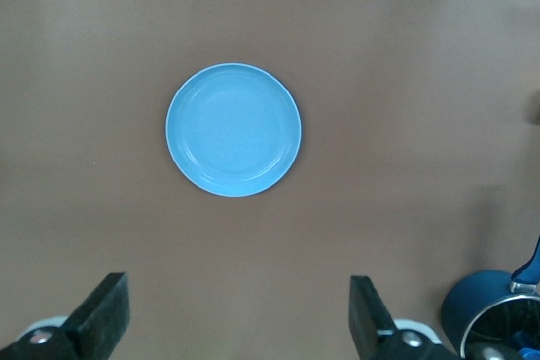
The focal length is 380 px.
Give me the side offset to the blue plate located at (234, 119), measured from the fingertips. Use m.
Maybe 0.036 m left.

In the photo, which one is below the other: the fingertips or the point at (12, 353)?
In the photo, the point at (12, 353) is below the fingertips.

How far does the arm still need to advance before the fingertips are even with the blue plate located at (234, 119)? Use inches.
About 16.2 in.

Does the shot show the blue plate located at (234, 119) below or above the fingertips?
In the shot, the blue plate located at (234, 119) is above the fingertips.

